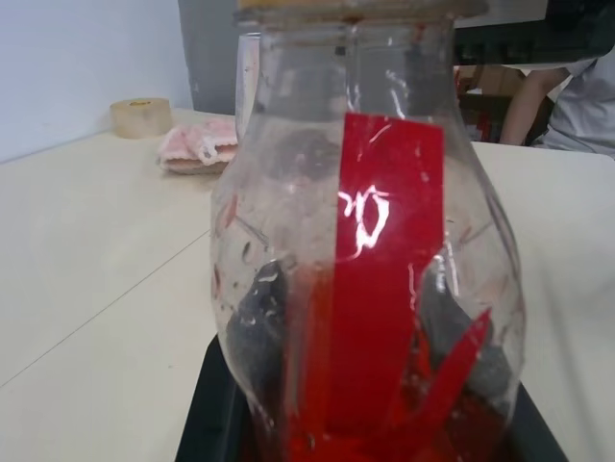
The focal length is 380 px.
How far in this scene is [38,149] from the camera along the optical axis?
57.4 centimetres

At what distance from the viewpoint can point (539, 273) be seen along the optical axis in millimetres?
302

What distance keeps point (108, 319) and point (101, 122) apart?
0.514 metres

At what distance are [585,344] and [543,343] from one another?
1.06 inches

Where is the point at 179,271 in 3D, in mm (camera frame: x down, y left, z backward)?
(33, 105, -310)

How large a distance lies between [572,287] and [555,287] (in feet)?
0.042

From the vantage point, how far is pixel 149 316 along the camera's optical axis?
0.267 meters

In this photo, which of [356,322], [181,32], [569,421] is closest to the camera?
[356,322]

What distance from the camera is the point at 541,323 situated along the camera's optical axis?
0.255 metres

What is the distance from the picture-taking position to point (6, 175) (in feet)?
1.613

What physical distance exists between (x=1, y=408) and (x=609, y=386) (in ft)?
1.127

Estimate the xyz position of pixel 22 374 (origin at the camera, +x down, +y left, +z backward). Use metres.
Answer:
(0.086, 0.171, -0.225)

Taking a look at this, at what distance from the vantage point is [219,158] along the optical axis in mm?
431

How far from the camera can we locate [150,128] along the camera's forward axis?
623 millimetres

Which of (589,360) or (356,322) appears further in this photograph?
(589,360)

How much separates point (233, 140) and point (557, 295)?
35.4 centimetres

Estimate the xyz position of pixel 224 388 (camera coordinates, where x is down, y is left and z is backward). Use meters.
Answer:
(0.027, 0.014, -0.065)

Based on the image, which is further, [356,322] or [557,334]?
[557,334]

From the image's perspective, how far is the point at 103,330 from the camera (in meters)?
0.255

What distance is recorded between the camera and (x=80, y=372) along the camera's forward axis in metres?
0.227

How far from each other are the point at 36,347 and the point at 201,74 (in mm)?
704

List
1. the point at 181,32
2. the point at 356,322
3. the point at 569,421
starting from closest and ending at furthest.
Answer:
the point at 356,322 < the point at 569,421 < the point at 181,32
